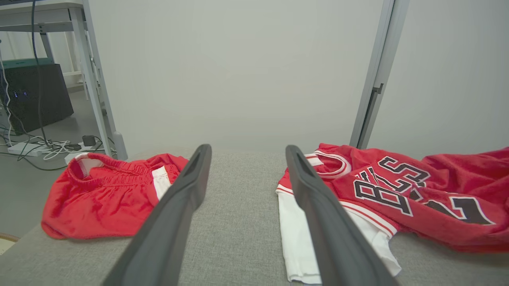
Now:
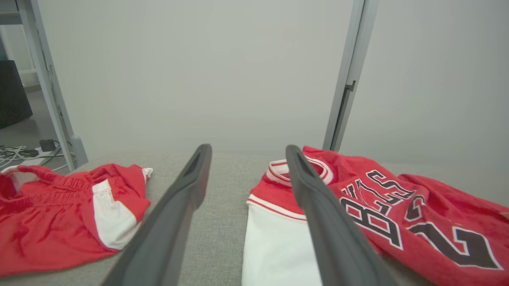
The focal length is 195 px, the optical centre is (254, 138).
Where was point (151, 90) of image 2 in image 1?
[186, 92]
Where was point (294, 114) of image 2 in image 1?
[320, 115]
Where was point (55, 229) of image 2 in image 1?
[124, 205]
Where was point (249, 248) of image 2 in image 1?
[288, 228]
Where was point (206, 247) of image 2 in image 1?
[249, 225]
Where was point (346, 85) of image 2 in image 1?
[374, 88]
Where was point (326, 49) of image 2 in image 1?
[353, 52]
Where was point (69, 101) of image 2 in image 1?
[113, 100]
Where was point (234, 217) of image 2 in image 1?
[271, 203]
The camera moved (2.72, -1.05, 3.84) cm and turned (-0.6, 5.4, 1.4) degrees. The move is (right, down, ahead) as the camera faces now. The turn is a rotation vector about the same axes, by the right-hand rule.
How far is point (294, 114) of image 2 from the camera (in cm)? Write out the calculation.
Same point in image 1: (320, 115)
Lens distortion: small
Corrected for the turn = (320, 115) rotated by (0.6, -5.4, -1.4) degrees = (300, 112)
Parallax in x = 300 - 294 = 6 px, too small to triangulate
Depth by eye ~ 67.1 cm
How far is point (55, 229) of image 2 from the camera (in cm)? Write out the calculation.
Same point in image 1: (124, 205)
Lens distortion: too large to triangulate
Depth by eye ~ 21.5 cm
